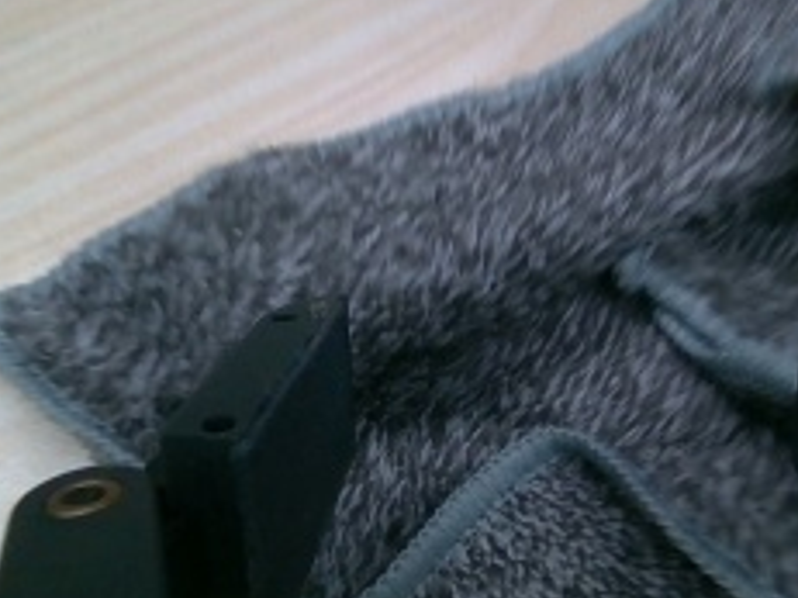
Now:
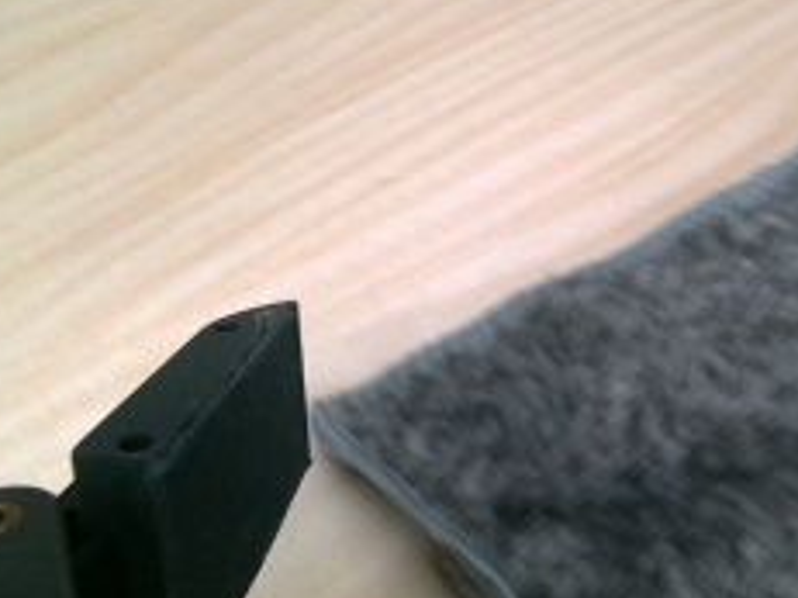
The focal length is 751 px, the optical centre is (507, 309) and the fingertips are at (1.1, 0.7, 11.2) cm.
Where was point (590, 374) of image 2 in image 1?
[260, 251]
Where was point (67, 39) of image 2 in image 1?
out of view
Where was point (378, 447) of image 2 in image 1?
[32, 343]
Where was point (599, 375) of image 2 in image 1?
[272, 250]
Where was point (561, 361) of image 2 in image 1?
[234, 238]
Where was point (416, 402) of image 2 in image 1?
[89, 294]
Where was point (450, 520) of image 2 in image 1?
[98, 415]
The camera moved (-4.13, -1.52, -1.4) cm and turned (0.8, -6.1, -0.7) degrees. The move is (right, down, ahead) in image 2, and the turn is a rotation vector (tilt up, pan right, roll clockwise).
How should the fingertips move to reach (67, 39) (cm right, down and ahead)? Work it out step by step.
Same point in image 1: out of view, so can't triangulate
Depth ≈ 18.3 cm
Right of the camera ≈ -10.9 cm
Down from the camera ≈ -6.7 cm
From the fingertips = (right, down, depth) − fingertips = (-10.9, -6.7, 18.3) − (1.1, 0.7, 11.2) = (-12.0, -7.4, 7.1) cm
Between the fingers? no
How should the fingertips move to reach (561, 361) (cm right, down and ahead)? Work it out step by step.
Same point in image 1: (234, 238)
Lens distortion: small
Corrected for the turn = (234, 238) rotated by (-0.8, 6.1, 0.7) degrees = (323, 248)
Shift in x = 323 − 561 = -238 px
Pixels from centre = 323 − 507 = -184 px
Depth = (focal length × move right − pixels from centre × move ahead) / shift = (751 × (-4.13) − (-184) × (-1.4)) / (-238) = (-3101.63 − 257.6) / (-238) = -3359.23 / (-238) = 14.1 cm
Right of the camera = (x − centre x) × depth / focal length = (561 − 507) × 14.1 / 751 = 1.0 cm
Down from the camera = (y − centre y) × depth / focal length = (361 − 309) × 14.1 / 751 = 1.0 cm
From the fingertips = (right, down, depth) − fingertips = (1.0, 1.0, 14.1) − (1.1, 0.7, 11.2) = (-0.1, 0.3, 2.9) cm
Between the fingers? no
